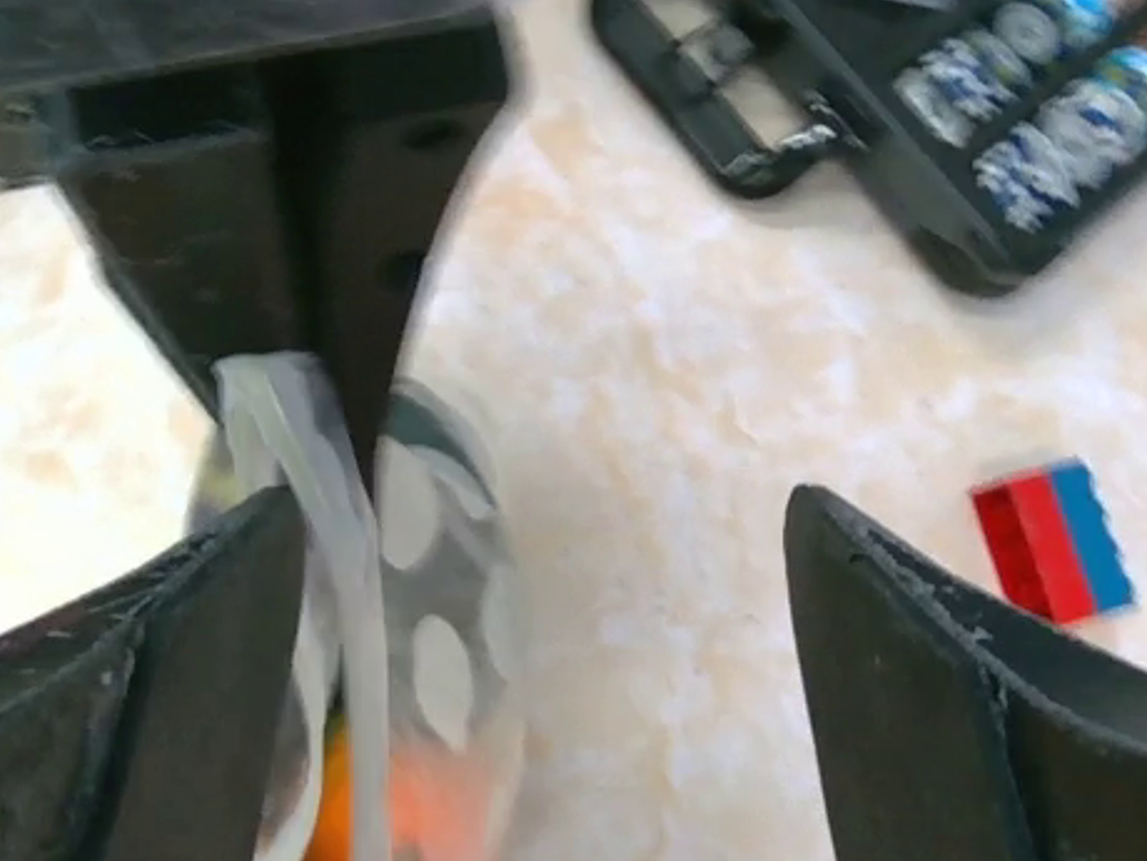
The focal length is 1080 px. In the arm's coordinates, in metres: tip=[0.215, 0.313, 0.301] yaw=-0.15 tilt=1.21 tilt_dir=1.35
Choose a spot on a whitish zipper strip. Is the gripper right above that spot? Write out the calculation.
Whitish zipper strip: pixel (325, 505)
Going straight down, the gripper lands at: (462, 601)
Error right in the image ≈ -0.029 m
Error up in the image ≈ 0.001 m
Image right, in the arm's axes = (cos(yaw), sin(yaw)) = (cos(-0.15), sin(-0.15)) = (0.989, -0.149)
Image up, in the arm's axes = (-sin(yaw), cos(yaw)) = (0.149, 0.989)
Move = error right × image right + error up × image up = -0.029 × (0.989, -0.149) + 0.001 × (0.149, 0.989) = (-0.029, 0.005) m
Goal = tip + move = (0.215, 0.313) + (-0.029, 0.005) = (0.186, 0.318) m
Length of the move = √((-0.029)² + 0.005²) = 0.029 m
Lined up (within 0.02 m)? 0.029 ≥ 0.02, so no
